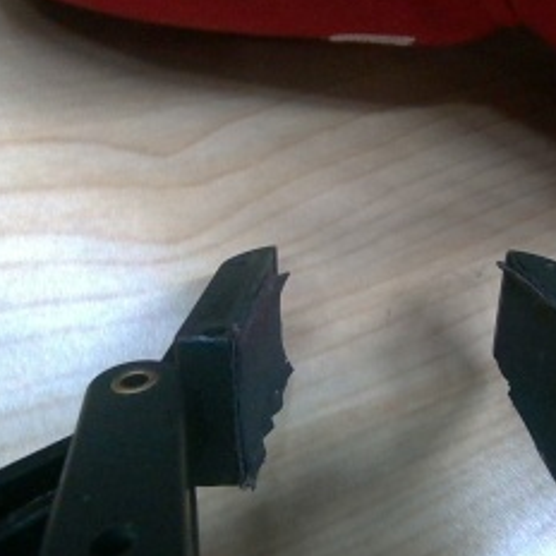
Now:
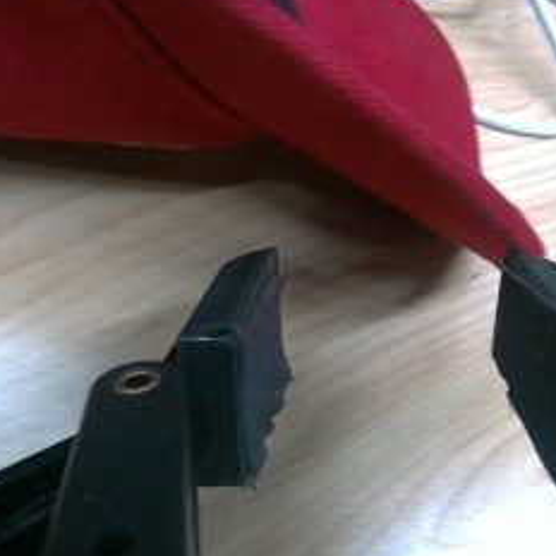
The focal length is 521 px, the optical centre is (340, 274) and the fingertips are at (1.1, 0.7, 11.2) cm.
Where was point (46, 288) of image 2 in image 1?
[242, 203]
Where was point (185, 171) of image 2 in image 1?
[377, 86]
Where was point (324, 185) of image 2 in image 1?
[521, 106]
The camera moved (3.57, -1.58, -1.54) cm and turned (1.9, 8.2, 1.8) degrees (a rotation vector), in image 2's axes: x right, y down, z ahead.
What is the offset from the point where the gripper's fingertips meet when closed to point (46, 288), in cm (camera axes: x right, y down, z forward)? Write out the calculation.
In image 1: (242, 203)
Lens distortion: small
With the camera's turn undone = (242, 203) rotated by (-1.9, -8.2, -1.8) degrees = (161, 223)
Disparity in x = 161 - 46 = 115 px
Pixels from centre = 161 - 340 = -179 px
Depth = (focal length * move right - pixels from centre * move ahead) / disparity = (521 * 3.57 - (-179) * (-1.54)) / 115 = (1859.97 - 275.66) / 115 = 1584.31 / 115 = 13.8 cm
Right of the camera = (x - centre x) * depth / focal length = (46 - 340) * 13.8 / 521 = -7.8 cm
Down from the camera = (y - centre y) * depth / focal length = (288 - 274) * 13.8 / 521 = 0.4 cm
From the fingertips = (right, down, depth) - fingertips = (-7.8, 0.4, 13.8) - (1.1, 0.7, 11.2) = (-8.9, -0.3, 2.6) cm
Would the fingertips close on that exact spot? no
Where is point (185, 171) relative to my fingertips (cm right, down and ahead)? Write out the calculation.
In image 1: (377, 86)
Lens distortion: small
With the camera's turn undone = (377, 86) rotated by (-1.9, -8.2, -1.8) degrees = (297, 105)
Disparity in x = 297 - 185 = 112 px
Pixels from centre = 297 - 340 = -43 px
Depth = (focal length * move right - pixels from centre * move ahead) / disparity = (521 * 3.57 - (-43) * (-1.54)) / 112 = (1859.97 - 66.22) / 112 = 1793.75 / 112 = 16.0 cm
Right of the camera = (x - centre x) * depth / focal length = (185 - 340) * 16.0 / 521 = -4.8 cm
Down from the camera = (y - centre y) * depth / focal length = (171 - 274) * 16.0 / 521 = -3.2 cm
From the fingertips = (right, down, depth) - fingertips = (-4.8, -3.2, 16.0) - (1.1, 0.7, 11.2) = (-5.9, -3.9, 4.8) cm
Would the fingertips close on that exact spot? no
